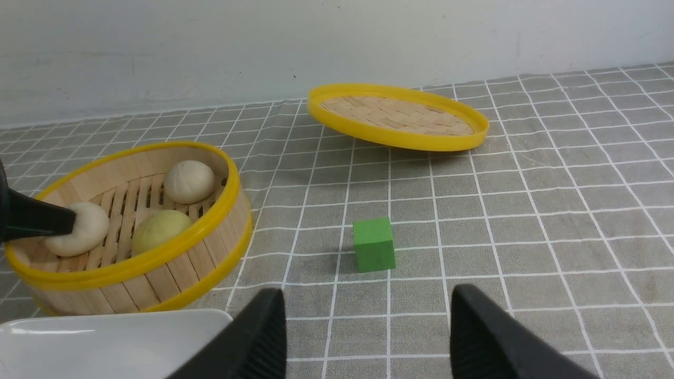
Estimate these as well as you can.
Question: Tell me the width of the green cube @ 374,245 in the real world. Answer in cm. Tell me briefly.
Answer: The width of the green cube @ 374,245 is 3.4 centimeters.

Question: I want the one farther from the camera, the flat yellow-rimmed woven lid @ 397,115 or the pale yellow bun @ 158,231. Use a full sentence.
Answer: For the flat yellow-rimmed woven lid @ 397,115 versus the pale yellow bun @ 158,231, the deeper object is the flat yellow-rimmed woven lid.

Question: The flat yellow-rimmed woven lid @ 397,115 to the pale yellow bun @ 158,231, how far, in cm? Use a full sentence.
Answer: Measured in 3D, the distance from the flat yellow-rimmed woven lid @ 397,115 to the pale yellow bun @ 158,231 is 34.6 centimeters.

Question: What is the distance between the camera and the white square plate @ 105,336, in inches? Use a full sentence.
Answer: The camera sees the white square plate @ 105,336 at a depth of 15.6 inches.

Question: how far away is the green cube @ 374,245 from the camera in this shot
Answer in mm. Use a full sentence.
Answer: From the lens, the green cube @ 374,245 is about 414 millimeters away.

